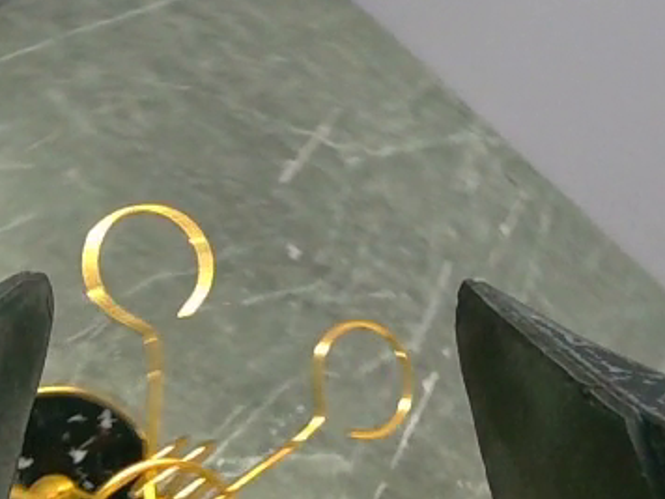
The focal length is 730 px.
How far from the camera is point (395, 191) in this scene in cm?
72.8

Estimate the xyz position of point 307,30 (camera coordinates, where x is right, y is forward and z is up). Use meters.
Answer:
(-0.025, 0.719, 0.218)

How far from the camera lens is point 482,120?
31.81 inches

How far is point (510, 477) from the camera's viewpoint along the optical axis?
121 mm

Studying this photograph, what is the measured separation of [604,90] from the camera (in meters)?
0.709

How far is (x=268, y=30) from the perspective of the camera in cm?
69.6

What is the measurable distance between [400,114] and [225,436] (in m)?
0.365

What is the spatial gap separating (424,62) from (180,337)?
0.401 m

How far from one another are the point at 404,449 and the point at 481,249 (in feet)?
0.723

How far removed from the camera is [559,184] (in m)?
0.836

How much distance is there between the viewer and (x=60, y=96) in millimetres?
581

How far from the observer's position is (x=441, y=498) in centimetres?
67.5

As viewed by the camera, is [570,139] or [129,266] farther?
[570,139]

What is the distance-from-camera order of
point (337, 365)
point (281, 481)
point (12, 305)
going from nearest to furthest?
point (12, 305)
point (281, 481)
point (337, 365)

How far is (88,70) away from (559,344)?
22.23 inches

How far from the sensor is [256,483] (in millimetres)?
592

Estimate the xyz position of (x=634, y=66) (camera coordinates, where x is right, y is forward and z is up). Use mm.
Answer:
(268, 671, 164)

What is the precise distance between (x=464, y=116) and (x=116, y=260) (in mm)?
412

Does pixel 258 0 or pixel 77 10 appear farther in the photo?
pixel 258 0

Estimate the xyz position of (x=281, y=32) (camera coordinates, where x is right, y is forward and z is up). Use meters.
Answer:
(-0.050, 0.703, 0.212)

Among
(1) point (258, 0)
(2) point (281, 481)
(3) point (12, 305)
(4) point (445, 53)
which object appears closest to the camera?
(3) point (12, 305)

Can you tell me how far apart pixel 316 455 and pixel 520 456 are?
0.527 m

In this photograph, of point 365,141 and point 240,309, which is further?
point 365,141
